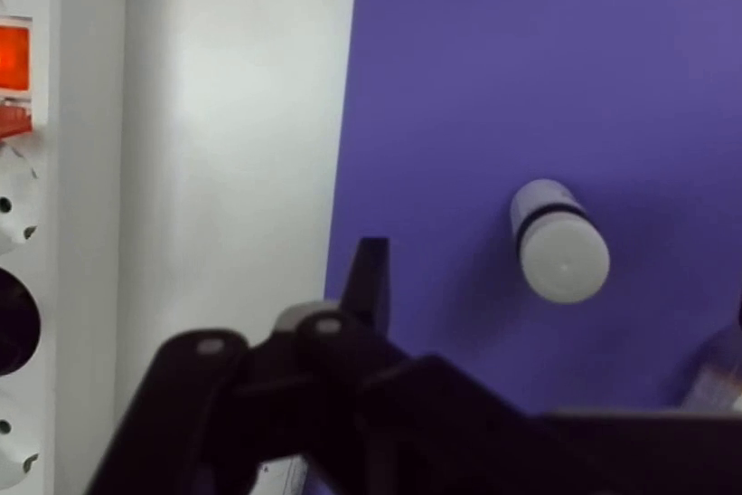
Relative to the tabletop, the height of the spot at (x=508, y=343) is 0.0cm.
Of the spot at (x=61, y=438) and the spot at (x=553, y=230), the spot at (x=61, y=438) is lower.
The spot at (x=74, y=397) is 2.7cm above the tabletop.
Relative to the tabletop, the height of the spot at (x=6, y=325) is 4.4cm.
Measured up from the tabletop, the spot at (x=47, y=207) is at 3.7cm.
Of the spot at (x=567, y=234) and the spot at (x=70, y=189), the spot at (x=567, y=234) is higher.
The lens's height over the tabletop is 24.1cm.
